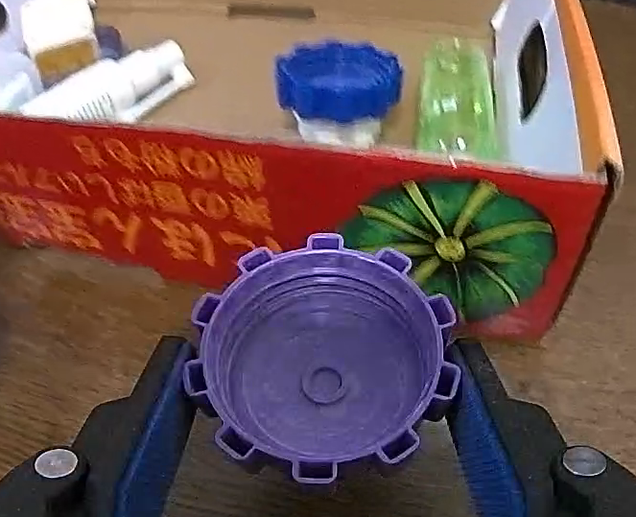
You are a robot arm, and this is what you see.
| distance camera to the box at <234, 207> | 161 mm |
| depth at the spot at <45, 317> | 191 mm |
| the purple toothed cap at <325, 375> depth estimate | 119 mm |
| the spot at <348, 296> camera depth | 124 mm |
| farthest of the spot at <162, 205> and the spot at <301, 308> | the spot at <162, 205> |
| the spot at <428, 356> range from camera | 113 mm |
